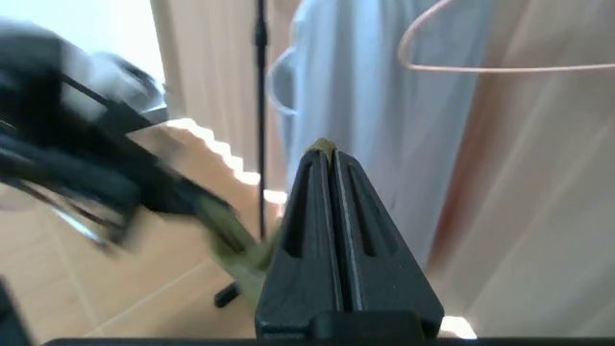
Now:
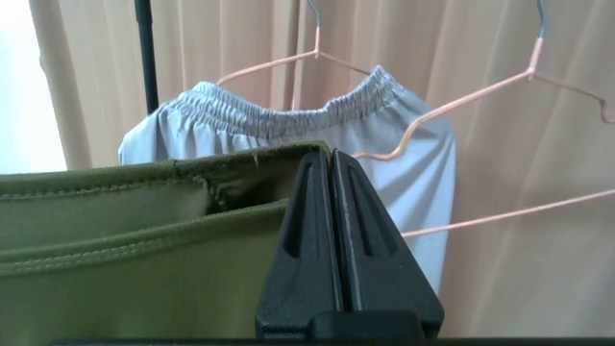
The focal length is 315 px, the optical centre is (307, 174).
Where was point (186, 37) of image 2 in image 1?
out of view
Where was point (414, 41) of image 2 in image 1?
out of view
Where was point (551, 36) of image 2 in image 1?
out of view
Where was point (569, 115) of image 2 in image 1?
out of view
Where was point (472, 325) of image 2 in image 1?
[539, 216]
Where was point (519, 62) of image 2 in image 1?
out of view
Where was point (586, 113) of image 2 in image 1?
out of view
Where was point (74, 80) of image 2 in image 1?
out of view
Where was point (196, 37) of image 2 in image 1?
out of view
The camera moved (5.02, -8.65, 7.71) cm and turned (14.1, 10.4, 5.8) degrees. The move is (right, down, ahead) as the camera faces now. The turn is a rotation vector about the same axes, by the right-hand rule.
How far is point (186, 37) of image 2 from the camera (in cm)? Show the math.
Match in image 1: out of view, so can't triangulate
Depth by eye ≈ 69.0 cm
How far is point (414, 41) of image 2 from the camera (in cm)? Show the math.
Match in image 1: out of view, so can't triangulate
Depth by eye ≈ 47.8 cm
